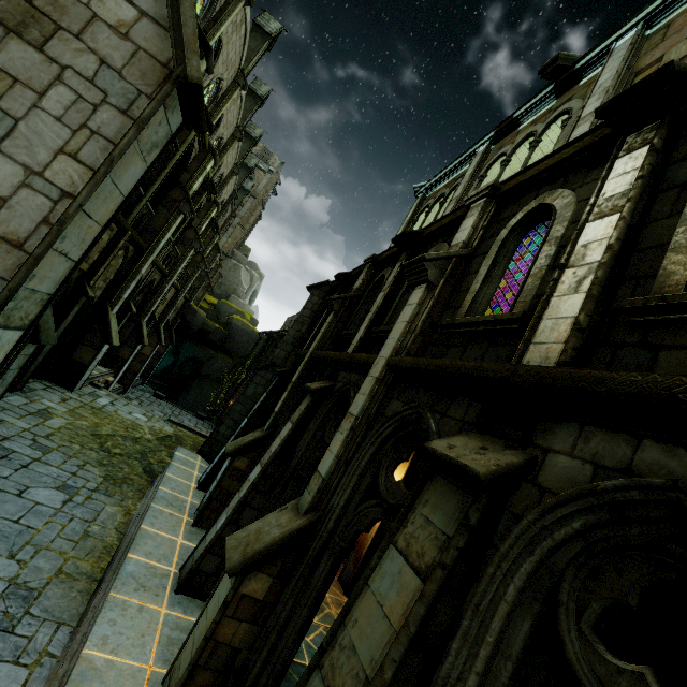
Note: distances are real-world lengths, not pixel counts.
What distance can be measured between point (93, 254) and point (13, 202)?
29.6 ft

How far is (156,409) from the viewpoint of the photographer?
85.7ft

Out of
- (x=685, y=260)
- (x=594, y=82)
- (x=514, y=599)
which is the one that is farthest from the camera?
(x=594, y=82)

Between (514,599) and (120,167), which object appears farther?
(120,167)

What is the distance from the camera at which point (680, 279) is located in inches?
104

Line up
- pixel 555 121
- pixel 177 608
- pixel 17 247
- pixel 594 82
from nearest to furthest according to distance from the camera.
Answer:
pixel 17 247 → pixel 177 608 → pixel 594 82 → pixel 555 121

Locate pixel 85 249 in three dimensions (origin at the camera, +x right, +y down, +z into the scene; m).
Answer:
(-3.67, -1.34, 4.89)

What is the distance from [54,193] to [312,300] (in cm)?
1120

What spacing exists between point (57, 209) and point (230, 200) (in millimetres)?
38956

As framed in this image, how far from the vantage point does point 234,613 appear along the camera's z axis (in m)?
4.50

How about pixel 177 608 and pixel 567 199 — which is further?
pixel 177 608

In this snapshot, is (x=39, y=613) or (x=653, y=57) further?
(x=653, y=57)

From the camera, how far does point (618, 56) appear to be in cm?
719

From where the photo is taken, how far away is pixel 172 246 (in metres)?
18.8

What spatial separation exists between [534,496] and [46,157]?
6.21 meters

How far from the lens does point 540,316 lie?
342 cm

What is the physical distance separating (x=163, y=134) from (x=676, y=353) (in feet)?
21.1

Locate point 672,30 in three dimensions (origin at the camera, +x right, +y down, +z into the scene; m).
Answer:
(6.10, -5.80, 6.37)

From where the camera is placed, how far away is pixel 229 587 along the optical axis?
15.1 feet

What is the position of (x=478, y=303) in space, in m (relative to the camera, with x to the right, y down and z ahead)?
(1.94, -0.58, 4.95)

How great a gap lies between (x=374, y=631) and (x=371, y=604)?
0.18 m

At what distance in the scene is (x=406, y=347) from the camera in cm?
529

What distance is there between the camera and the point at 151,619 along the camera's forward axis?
5.63 m
